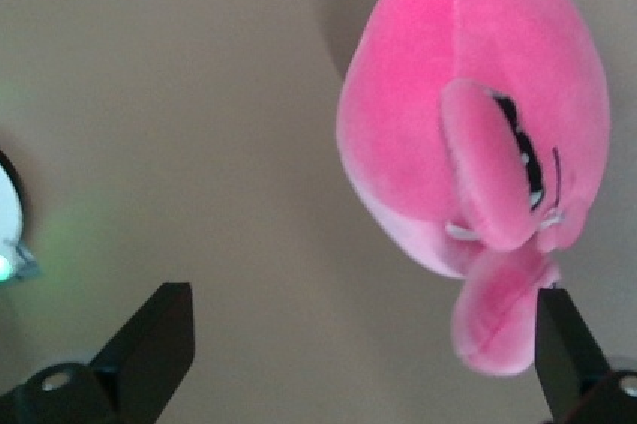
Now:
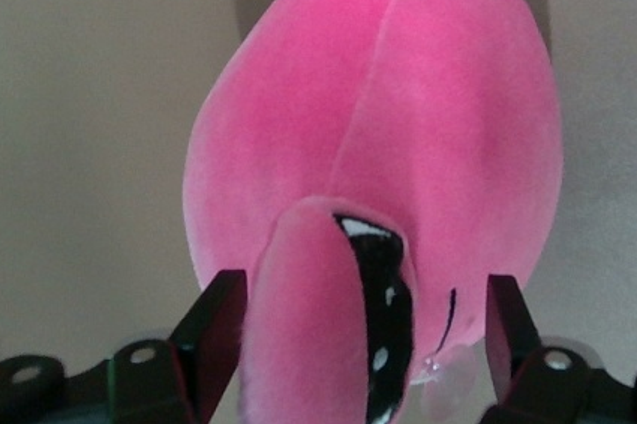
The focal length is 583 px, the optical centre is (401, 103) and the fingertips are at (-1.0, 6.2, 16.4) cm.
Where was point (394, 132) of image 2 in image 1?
[485, 53]
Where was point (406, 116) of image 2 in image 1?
[489, 42]
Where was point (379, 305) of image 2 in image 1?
[515, 129]
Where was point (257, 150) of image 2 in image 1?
[400, 92]
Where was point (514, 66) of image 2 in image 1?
[547, 1]
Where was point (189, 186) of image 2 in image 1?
[352, 145]
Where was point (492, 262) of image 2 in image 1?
[574, 128]
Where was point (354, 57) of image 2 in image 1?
[444, 19]
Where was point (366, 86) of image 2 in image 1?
[458, 32]
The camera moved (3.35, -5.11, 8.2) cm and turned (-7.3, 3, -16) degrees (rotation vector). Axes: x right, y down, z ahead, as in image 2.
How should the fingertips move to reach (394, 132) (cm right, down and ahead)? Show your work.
Match in image 1: (485, 53)
Lens distortion: small
Without the rotation = (485, 53) rotated by (7.3, -3, 16) degrees = (477, 0)
Disparity in y = 0 - 132 = -132 px
Pixels from centre = 0 - 103 = -103 px
Depth = (focal length * move down - pixels from centre * move ahead) / disparity = (583 * (-5.11) - (-103) * 8.2) / (-132) = (-2979.13 - (-844.6)) / (-132) = -2134.53 / (-132) = 16.2 cm
Right of the camera = (x - centre x) * depth / focal length = (394 - 401) * 16.2 / 583 = -0.2 cm
Down from the camera = (y - centre y) * depth / focal length = (132 - 103) * 16.2 / 583 = 0.8 cm
Offset = (right, down, depth) - fingertips = (-0.2, 0.8, 16.2) - (-1.0, 6.2, 16.4) = (0.8, -5.4, -0.2) cm
Between the fingers? no
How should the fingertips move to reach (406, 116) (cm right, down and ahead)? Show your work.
Match in image 1: (489, 42)
Lens distortion: small
Without the rotation = (489, 42) rotated by (7.3, -3, 16) degrees = (484, -10)
Disparity in y = -10 - 116 = -126 px
Pixels from centre = -10 - 103 = -113 px
Depth = (focal length * move down - pixels from centre * move ahead) / disparity = (583 * (-5.11) - (-113) * 8.2) / (-126) = (-2979.13 - (-926.6)) / (-126) = -2052.53 / (-126) = 16.3 cm
Right of the camera = (x - centre x) * depth / focal length = (406 - 401) * 16.3 / 583 = 0.1 cm
Down from the camera = (y - centre y) * depth / focal length = (116 - 103) * 16.3 / 583 = 0.4 cm
Offset = (right, down, depth) - fingertips = (0.1, 0.4, 16.3) - (-1.0, 6.2, 16.4) = (1.1, -5.8, -0.1) cm
Between the fingers? no
